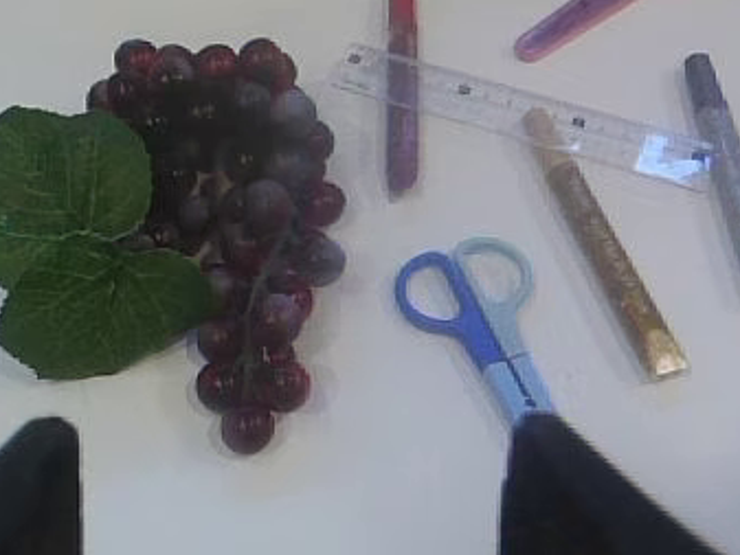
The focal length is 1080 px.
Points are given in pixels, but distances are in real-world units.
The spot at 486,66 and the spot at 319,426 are 20.0cm apart.
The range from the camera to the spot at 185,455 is 37.7cm.
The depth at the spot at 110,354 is 38.0cm.
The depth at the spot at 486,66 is 49.8cm.
